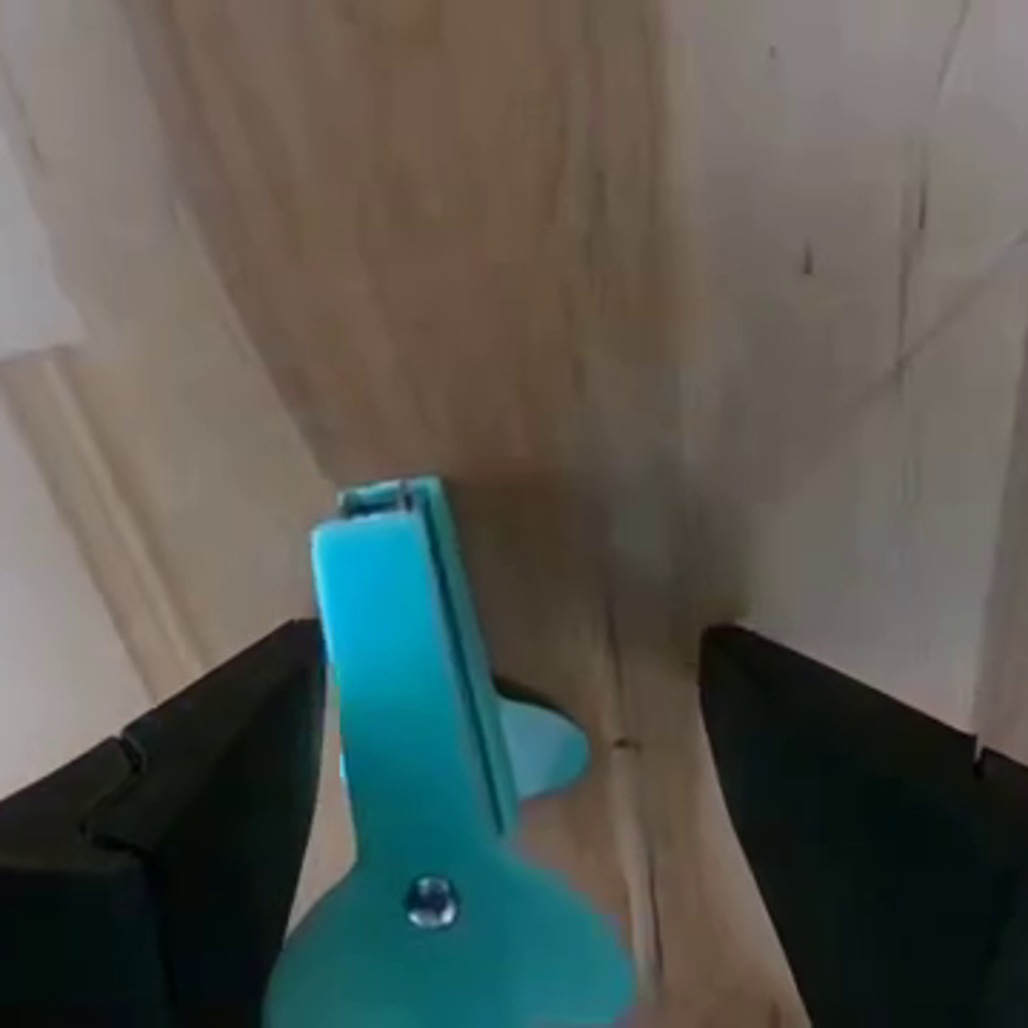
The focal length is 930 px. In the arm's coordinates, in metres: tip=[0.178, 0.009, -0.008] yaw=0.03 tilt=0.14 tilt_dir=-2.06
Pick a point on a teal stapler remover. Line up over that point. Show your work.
Teal stapler remover: pixel (426, 772)
Where the gripper would land: (523, 683)
Gap right in the picture ≈ -0.009 m
Gap up in the picture ≈ 0.008 m (measured in the arm's xy plane; from this camera angle, the point appears below the landing spot)
Picture right, in the arm's axes = (cos(yaw), sin(yaw)) = (cos(0.03), sin(0.03)) = (1.000, 0.030)
Picture up, in the arm's axes = (-sin(yaw), cos(yaw)) = (-0.030, 1.000)
Move = gap right * picture right + gap up * picture up = -0.009 * (1.000, 0.030) + 0.008 * (-0.030, 1.000) = (-0.009, 0.008) m
Target = tip + move = (0.178, 0.009) + (-0.009, 0.008) = (0.169, 0.017) m
Distance to move = sqrt((-0.009)^2 + 0.008^2) = 0.012 m
Lined up already (within 0.02 m)? 0.012 < 0.02, so yes
